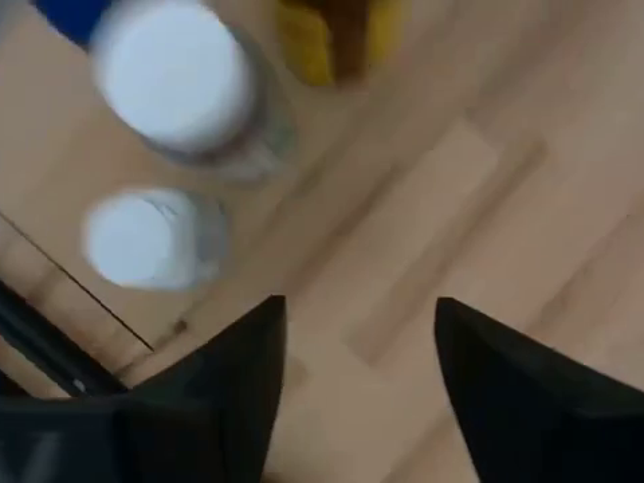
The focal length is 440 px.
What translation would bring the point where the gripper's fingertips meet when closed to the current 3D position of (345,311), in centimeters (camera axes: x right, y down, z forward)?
(0.5, 3.1, 20.4)

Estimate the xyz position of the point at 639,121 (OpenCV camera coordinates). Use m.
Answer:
(0.219, -0.083, 0.294)

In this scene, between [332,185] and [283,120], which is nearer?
[283,120]

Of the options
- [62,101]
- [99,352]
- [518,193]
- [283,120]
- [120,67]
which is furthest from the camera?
[99,352]

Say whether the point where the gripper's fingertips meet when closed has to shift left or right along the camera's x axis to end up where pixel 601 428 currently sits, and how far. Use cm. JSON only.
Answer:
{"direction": "right", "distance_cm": 2.3}

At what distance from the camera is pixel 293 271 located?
314mm

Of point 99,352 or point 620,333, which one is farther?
point 99,352

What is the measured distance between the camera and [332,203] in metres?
0.310

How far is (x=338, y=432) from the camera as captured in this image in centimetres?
31.8

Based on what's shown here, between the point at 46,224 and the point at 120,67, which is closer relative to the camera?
the point at 120,67

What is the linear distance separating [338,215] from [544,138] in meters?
0.152

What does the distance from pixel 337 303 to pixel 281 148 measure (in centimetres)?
12.6

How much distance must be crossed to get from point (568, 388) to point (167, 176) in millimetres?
253

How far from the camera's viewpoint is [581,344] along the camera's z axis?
30.4cm

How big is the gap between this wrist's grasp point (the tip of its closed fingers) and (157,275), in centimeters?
12.1

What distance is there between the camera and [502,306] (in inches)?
12.07

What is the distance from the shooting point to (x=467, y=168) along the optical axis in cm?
30.3

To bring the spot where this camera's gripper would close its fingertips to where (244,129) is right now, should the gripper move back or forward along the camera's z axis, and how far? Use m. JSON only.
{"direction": "forward", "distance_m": 0.063}

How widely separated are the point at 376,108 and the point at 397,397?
0.684ft

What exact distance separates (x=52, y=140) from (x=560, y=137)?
1.096ft

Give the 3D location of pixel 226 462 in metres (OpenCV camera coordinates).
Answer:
(-0.013, 0.031, 0.060)

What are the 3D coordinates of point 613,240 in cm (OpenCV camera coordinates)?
(20.5, -0.1, 29.9)

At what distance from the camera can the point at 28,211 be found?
275 mm

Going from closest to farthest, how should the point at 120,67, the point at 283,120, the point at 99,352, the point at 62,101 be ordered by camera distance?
the point at 120,67 < the point at 283,120 < the point at 62,101 < the point at 99,352

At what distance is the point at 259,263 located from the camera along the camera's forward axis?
1.034 ft

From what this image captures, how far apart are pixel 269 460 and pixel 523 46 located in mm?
349

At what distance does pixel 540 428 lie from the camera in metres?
0.064
